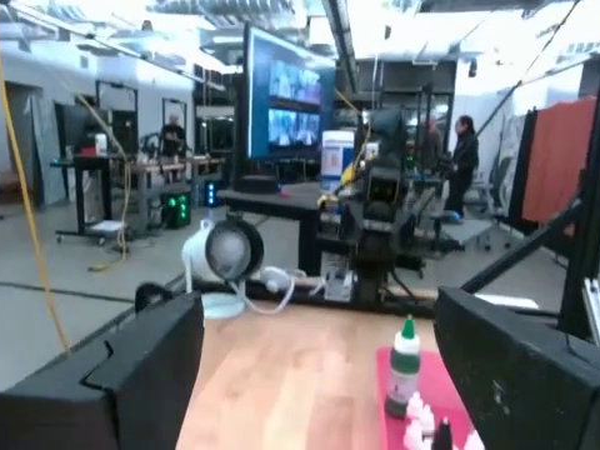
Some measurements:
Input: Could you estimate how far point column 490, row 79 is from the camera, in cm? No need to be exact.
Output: 460 centimeters
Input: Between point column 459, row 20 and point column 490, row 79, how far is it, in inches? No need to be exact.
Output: 29 inches
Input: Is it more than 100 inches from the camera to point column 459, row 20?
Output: yep
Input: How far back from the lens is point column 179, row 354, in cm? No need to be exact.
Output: 8 centimeters
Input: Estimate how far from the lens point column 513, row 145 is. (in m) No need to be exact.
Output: 4.21 meters
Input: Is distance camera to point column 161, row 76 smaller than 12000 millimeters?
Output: yep
